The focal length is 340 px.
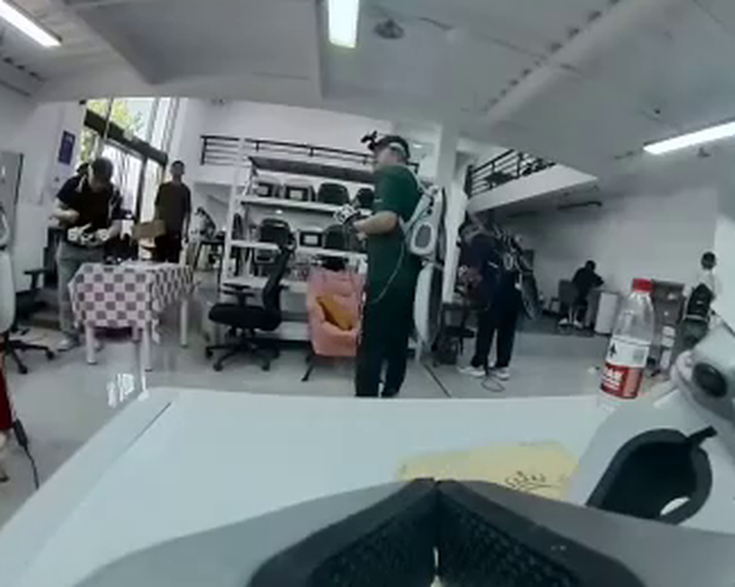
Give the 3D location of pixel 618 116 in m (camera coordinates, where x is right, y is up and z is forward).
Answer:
(2.624, 1.996, 2.881)

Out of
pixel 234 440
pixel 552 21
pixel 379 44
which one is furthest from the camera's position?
pixel 379 44

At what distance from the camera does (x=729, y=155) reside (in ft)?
8.446

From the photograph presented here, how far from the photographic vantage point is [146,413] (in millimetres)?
362

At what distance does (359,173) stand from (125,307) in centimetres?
247.7

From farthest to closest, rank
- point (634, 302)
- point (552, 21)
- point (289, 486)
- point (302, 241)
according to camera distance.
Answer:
1. point (302, 241)
2. point (552, 21)
3. point (634, 302)
4. point (289, 486)

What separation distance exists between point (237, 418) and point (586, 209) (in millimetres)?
6645

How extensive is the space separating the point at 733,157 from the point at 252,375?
5734 mm

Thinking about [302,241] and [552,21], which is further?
[302,241]

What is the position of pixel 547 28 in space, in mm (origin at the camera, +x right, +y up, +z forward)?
(1273, 2066, 2015)

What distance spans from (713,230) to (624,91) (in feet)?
8.778

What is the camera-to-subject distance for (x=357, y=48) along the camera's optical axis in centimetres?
286.5

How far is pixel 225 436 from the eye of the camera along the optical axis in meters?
0.355

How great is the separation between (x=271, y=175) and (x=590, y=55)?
310.2 centimetres

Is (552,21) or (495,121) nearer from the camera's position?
(552,21)

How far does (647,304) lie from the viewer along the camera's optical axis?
1.404 ft

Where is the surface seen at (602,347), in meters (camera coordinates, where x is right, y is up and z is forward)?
(3.430, -0.790, 4.253)

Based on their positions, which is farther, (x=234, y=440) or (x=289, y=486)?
(x=234, y=440)

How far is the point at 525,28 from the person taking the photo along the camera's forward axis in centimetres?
210.6

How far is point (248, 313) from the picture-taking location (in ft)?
9.211

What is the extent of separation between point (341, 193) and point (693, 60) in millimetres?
3394

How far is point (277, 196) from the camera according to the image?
3.417 metres

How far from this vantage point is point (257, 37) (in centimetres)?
273.1
